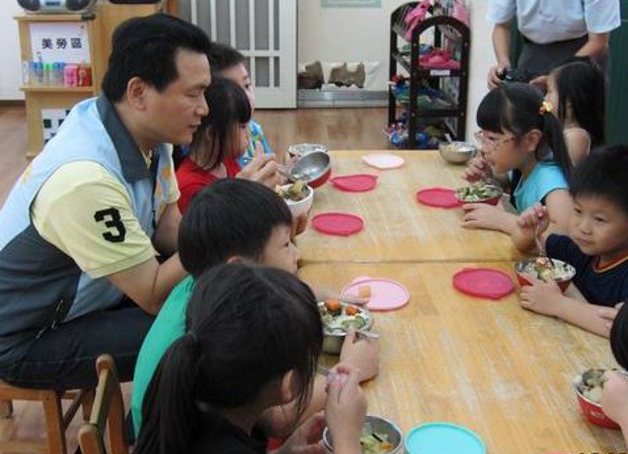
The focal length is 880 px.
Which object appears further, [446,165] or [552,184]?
[446,165]

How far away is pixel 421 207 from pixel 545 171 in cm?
35

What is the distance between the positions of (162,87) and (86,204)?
0.33 m

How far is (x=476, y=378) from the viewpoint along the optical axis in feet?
5.19

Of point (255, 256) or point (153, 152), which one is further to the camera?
point (153, 152)

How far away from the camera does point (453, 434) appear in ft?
4.62

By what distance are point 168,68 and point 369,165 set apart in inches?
41.2

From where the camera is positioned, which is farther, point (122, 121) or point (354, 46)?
point (354, 46)

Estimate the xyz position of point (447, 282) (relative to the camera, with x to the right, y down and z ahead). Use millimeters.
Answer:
(298, 125, 1977)

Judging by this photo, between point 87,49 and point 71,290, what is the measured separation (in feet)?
11.0

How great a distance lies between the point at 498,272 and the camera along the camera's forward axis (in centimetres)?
202

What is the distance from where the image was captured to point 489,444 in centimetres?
140

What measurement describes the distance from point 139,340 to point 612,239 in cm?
109

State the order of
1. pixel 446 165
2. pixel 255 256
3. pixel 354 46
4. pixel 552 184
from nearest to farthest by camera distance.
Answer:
pixel 255 256
pixel 552 184
pixel 446 165
pixel 354 46

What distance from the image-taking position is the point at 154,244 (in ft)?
7.57

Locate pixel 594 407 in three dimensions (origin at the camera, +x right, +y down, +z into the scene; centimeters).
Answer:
(45, 29, 143)

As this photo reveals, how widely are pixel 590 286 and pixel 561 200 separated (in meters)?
0.34

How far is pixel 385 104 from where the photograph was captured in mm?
6539

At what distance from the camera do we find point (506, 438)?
141 cm

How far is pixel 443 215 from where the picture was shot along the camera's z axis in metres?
2.41

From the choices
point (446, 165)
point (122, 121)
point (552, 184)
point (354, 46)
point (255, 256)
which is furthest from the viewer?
point (354, 46)

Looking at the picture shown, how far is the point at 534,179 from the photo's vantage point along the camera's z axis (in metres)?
2.42

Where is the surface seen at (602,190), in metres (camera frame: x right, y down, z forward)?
(0.64, -0.08, 1.96)
